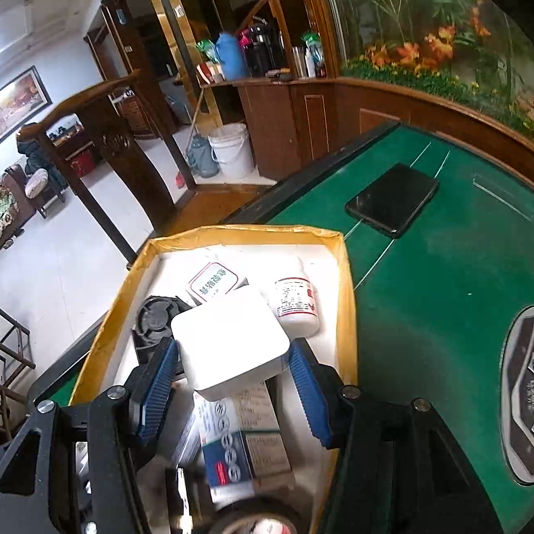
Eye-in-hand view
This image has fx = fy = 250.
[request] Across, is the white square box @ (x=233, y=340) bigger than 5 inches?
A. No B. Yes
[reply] A. No
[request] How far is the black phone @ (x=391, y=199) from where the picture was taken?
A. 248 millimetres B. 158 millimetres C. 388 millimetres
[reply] A. 248 millimetres
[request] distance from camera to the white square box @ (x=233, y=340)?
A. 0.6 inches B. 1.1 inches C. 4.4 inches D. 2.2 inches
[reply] C. 4.4 inches
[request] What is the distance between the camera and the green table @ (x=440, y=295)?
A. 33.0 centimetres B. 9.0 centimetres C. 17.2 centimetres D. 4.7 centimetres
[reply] C. 17.2 centimetres
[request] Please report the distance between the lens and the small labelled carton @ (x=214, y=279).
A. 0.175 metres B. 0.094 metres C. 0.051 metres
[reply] A. 0.175 metres
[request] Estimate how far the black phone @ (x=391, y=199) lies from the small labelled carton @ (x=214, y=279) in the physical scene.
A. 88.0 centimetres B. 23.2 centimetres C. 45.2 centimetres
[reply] B. 23.2 centimetres
